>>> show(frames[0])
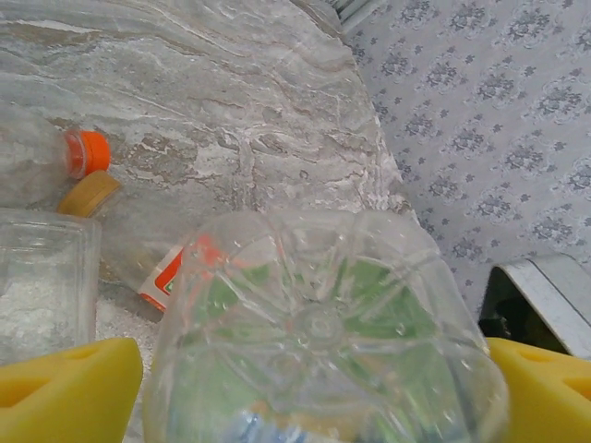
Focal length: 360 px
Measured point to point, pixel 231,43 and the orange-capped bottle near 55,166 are 0.260 m apart.
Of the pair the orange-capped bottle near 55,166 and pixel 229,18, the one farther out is pixel 229,18.
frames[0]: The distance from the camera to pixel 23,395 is 0.071 m.
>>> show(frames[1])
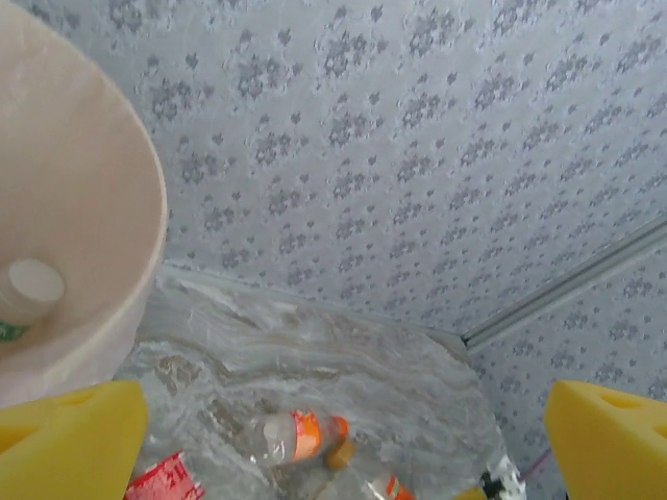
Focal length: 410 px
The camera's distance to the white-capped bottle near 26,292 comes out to 0.271 m.
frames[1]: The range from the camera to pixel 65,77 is 0.235 m.
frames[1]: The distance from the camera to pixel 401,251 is 0.676 m.
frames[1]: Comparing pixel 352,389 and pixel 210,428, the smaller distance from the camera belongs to pixel 210,428.
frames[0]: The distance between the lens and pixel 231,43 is 0.405 m.
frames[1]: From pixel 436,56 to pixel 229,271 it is 0.409 m.
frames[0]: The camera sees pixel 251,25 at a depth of 0.439 m.
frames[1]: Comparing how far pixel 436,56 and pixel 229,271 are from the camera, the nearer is pixel 436,56.
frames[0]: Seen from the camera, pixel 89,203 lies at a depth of 0.220 m.
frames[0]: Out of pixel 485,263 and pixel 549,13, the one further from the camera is pixel 485,263.
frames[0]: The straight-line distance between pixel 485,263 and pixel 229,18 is 0.536 m.
